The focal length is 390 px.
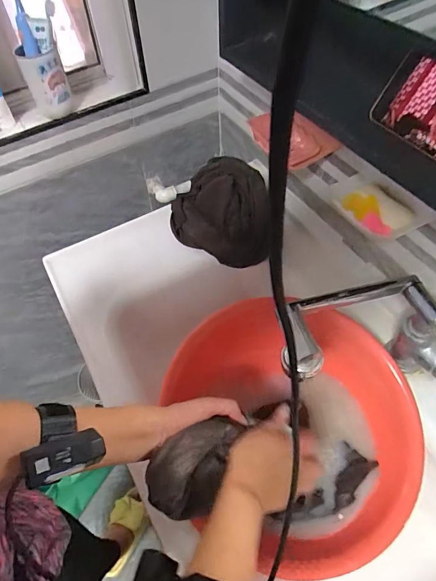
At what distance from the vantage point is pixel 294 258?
0.721 m

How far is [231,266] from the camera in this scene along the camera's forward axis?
74.7 centimetres

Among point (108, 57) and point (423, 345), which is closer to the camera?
point (423, 345)

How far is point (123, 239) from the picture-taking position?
31.88 inches

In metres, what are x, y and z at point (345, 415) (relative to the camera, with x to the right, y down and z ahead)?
(0.200, 0.198, 0.631)

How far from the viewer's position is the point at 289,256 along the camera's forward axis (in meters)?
0.717

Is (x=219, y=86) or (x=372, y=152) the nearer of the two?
(x=372, y=152)

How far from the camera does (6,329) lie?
108.7cm

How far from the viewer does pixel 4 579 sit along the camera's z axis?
28.8 cm

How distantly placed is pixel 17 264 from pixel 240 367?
607 mm

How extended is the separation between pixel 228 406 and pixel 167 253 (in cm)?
40.2

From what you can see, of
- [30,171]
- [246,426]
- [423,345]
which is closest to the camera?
[246,426]

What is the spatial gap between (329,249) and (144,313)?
0.362m

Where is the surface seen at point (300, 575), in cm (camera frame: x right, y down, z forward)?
(9.9, 34.5, 47.6)

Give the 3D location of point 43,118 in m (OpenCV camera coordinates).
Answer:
(-0.354, -0.347, 0.772)

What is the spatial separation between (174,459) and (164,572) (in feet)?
0.331

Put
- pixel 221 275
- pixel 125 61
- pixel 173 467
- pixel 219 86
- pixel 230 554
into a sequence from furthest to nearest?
pixel 125 61
pixel 219 86
pixel 221 275
pixel 173 467
pixel 230 554

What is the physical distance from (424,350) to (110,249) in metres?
0.583

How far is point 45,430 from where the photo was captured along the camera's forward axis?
0.373m

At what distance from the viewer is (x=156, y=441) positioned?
1.404ft

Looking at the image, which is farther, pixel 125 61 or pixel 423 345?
pixel 125 61

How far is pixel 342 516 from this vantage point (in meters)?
0.555

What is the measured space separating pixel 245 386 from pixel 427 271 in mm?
344
